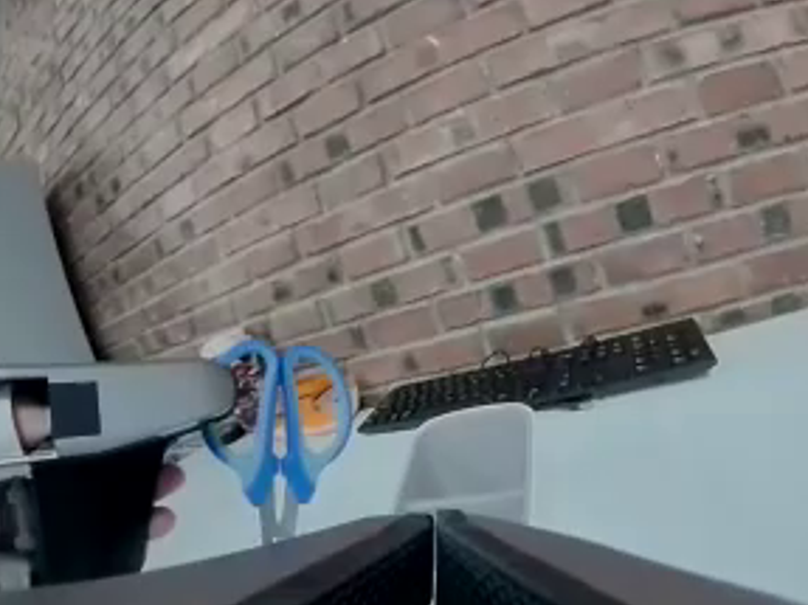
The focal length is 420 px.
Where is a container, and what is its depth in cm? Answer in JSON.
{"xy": [468, 462], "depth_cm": 30.0}
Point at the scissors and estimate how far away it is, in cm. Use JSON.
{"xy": [271, 412], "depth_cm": 18.1}
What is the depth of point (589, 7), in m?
0.450
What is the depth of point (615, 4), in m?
0.440
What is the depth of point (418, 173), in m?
0.572
